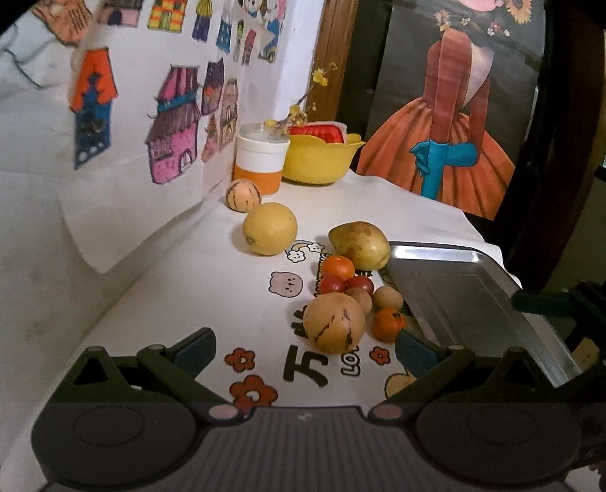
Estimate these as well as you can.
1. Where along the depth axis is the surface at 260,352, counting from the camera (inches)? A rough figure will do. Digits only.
8
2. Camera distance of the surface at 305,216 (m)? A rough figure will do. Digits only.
0.41
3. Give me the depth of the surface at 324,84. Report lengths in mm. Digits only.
412
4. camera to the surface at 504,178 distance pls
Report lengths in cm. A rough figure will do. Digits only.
82
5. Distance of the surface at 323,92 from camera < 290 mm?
No.
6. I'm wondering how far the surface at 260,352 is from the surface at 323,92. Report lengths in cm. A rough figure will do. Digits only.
60
